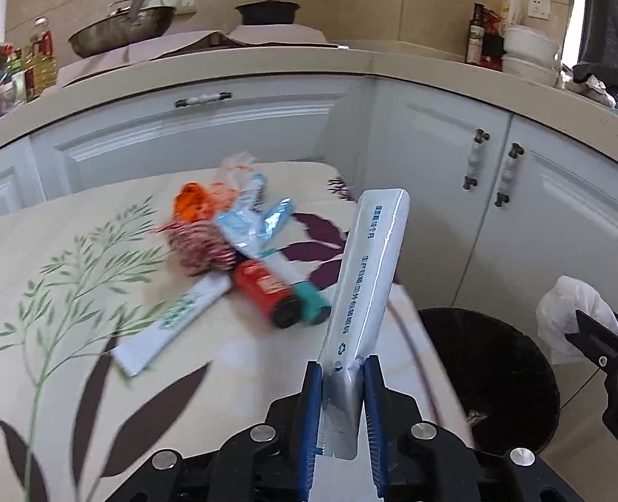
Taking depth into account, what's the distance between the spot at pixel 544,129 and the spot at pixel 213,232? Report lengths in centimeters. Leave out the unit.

48.4

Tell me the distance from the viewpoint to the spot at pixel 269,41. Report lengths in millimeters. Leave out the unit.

613

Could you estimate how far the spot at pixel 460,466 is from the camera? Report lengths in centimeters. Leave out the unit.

5.6

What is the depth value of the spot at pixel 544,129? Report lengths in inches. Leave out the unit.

14.7

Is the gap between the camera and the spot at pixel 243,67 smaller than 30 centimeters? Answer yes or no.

no

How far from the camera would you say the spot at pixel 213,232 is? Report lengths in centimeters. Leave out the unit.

21.5

